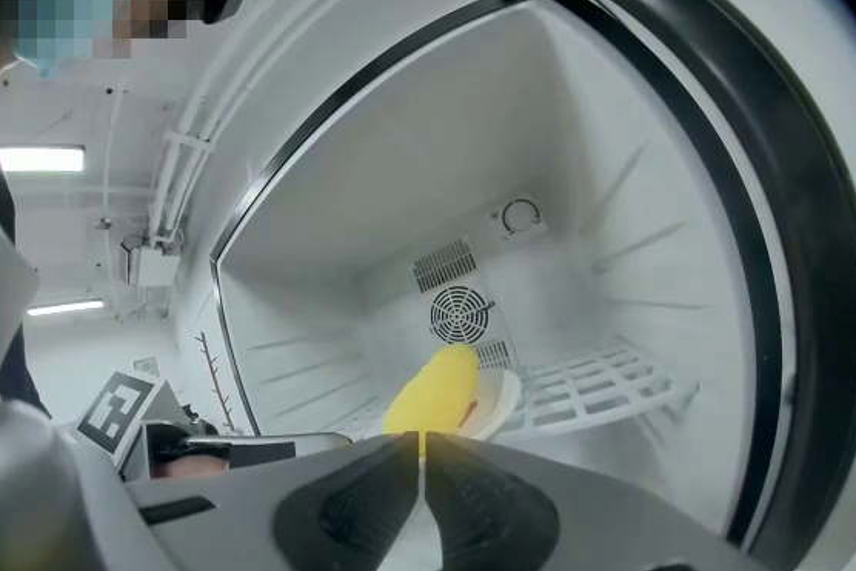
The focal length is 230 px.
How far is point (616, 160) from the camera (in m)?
0.098
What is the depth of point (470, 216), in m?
0.293
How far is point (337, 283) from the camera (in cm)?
37.3
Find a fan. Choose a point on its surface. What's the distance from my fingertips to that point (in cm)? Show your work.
Where the fingertips would meet: pixel (411, 426), depth ≈ 10.7 cm
Fan: pixel (459, 311), depth ≈ 31.0 cm
Ahead = object depth - fingertip depth = 31.0 - 10.7 = 20.3 cm
Right of the fingertips ≈ 5.2 cm
Down from the fingertips ≈ -6.1 cm
Distance = sqrt(ahead^2 + right^2 + down^2) = sqrt(20.3^2 + 5.2^2 + (-6.1)^2) = 21.8 cm
